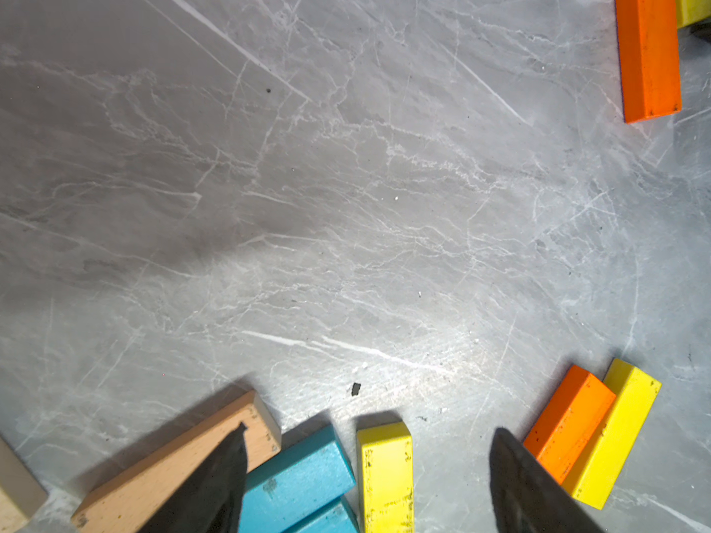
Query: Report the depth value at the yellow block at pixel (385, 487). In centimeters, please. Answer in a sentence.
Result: From where the picture was taken, the yellow block at pixel (385, 487) is about 18.7 cm away.
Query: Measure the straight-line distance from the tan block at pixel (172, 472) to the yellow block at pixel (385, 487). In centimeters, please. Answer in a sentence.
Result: Measured point to point, the tan block at pixel (172, 472) and the yellow block at pixel (385, 487) are 10.7 cm apart.
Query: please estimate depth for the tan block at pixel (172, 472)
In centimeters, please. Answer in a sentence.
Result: The camera sees the tan block at pixel (172, 472) at a depth of 16.3 cm.
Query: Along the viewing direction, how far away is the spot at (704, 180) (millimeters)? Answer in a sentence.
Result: Seen from the camera, the spot at (704, 180) lies at a depth of 220 mm.
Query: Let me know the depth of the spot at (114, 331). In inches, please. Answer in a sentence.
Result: Along the camera's viewing axis, the spot at (114, 331) is 6.5 in out.
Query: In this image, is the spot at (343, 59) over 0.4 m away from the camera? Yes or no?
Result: No.
